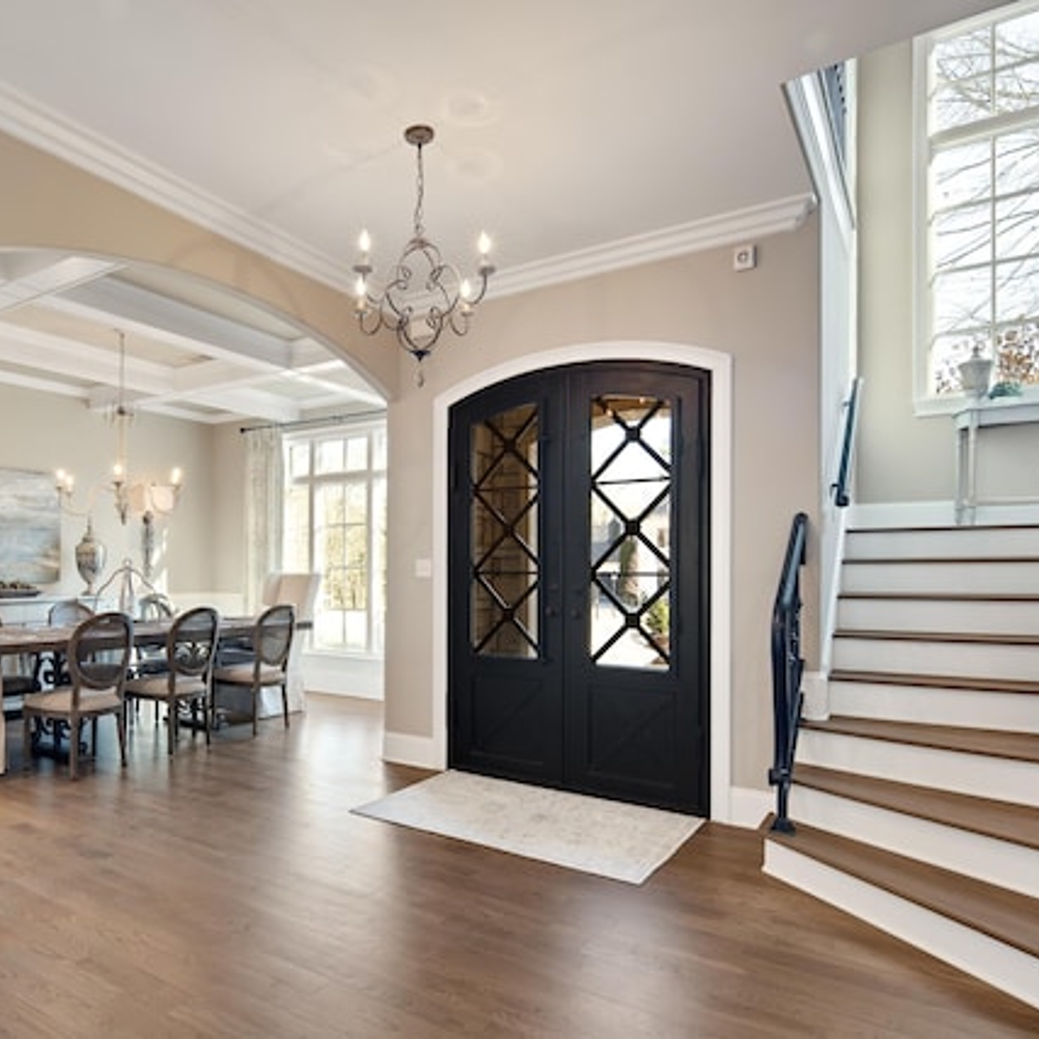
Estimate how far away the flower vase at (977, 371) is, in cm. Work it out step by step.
Edge pixels: (979, 343), (970, 398)
Physical size ≈ 37.3 cm
Size in pixels = √((979 − 970)² + (398 − 343)²) = 56 px
Focal length ≈ 800 px
Depth = focal length × physical size / size in pixels = 800 × 37.3 / 56 = 532.9 cm
